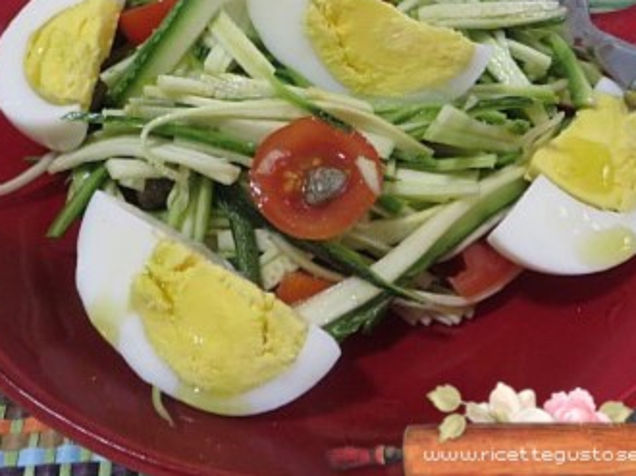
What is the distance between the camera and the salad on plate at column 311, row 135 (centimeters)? About 26.8 centimeters from the camera.
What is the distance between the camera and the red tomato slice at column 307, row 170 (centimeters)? About 26.6 centimeters from the camera.
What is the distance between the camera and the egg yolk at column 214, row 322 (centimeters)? About 24.8 centimeters from the camera.
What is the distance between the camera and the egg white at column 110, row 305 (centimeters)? About 25.8 centimeters from the camera.
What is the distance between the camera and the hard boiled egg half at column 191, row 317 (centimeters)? About 25.0 centimeters from the camera.
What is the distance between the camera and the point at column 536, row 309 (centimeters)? About 27.8 centimeters from the camera.
